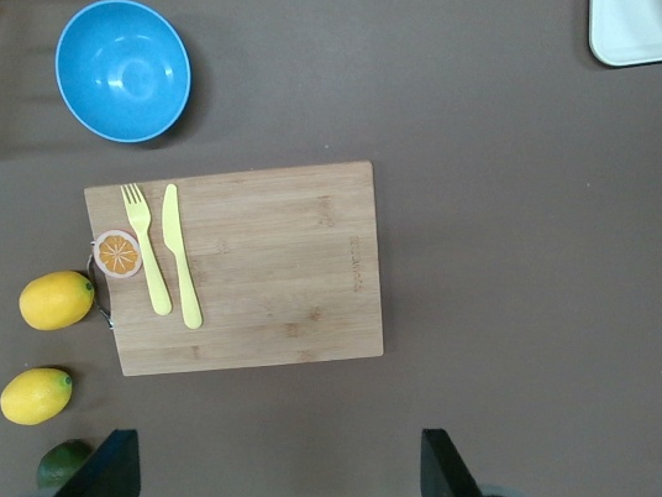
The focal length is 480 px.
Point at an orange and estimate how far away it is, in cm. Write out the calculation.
Pixel: (116, 250)
Edges: (117, 230), (117, 277)
Size in pixels = 277 - 230 = 47 px
Actual size ≈ 5.6 cm
Distance from the camera = focal length × actual size / size in pixels = 480 × 5.6 / 47 = 57.2 cm
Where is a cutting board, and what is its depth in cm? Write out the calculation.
Pixel: (280, 240)
Edges: (106, 281), (377, 258)
Size in pixels = √((377 - 106)² + (281 - 258)²) = 272 px
Actual size ≈ 32.2 cm
Distance from the camera = focal length × actual size / size in pixels = 480 × 32.2 / 272 = 56.8 cm
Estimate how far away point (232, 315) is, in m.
0.580
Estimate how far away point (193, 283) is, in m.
0.569
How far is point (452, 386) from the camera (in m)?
0.616
